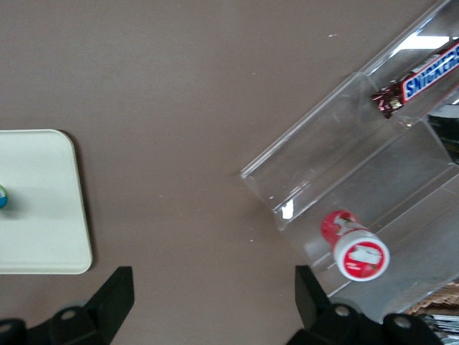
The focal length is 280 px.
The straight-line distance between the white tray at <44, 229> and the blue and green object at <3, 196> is 3 inches.
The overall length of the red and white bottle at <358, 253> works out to 4 inches.
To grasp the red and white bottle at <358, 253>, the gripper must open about 2 inches.
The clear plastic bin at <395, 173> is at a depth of 17 inches.
